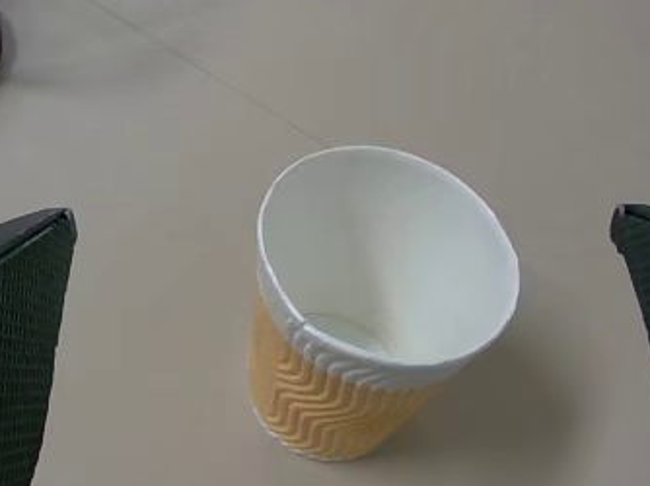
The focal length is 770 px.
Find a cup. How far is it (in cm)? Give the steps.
Location: (386, 259)
Edge pixels: (376, 445), (394, 150)
Size in pixels = sqrt((394 - 376)^2 + (445 - 150)^2) = 296 px
Real size ≈ 9.3 cm
Distance = focal length * real size / size in pixels = 770 * 9.3 / 296 = 24.2 cm
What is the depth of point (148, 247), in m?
0.30
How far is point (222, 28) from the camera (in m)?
0.41
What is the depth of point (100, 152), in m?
0.33
